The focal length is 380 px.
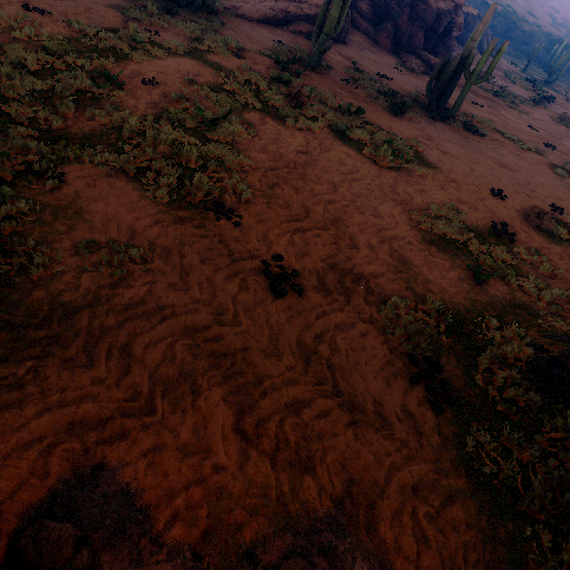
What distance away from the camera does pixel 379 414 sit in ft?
14.1

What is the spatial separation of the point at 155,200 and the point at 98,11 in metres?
9.50

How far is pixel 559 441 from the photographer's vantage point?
4.56 meters

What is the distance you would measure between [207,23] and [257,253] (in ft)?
41.4

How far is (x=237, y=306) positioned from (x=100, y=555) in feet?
8.82

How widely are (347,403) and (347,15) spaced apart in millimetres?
21428

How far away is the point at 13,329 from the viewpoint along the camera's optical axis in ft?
11.8

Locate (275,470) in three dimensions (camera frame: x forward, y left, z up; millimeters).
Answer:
(3459, 86, -1609)

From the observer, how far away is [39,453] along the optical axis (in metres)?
3.01

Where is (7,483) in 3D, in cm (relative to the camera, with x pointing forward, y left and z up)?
(276, 195, -138)

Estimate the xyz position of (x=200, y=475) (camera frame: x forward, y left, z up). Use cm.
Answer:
(314, 68, -150)

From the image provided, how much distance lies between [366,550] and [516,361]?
11.5ft

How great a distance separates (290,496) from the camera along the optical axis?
331cm

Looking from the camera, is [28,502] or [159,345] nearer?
[28,502]

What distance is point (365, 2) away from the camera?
2184cm

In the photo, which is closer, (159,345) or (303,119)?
(159,345)

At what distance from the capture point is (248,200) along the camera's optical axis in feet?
21.1

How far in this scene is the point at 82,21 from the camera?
380 inches

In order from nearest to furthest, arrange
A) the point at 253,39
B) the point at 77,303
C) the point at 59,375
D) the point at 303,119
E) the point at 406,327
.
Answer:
the point at 59,375 → the point at 77,303 → the point at 406,327 → the point at 303,119 → the point at 253,39

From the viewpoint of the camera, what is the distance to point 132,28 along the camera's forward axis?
9.79 meters

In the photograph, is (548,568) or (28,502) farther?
(548,568)

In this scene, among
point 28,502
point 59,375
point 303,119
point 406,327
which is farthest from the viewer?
point 303,119

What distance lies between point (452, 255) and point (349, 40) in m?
18.1
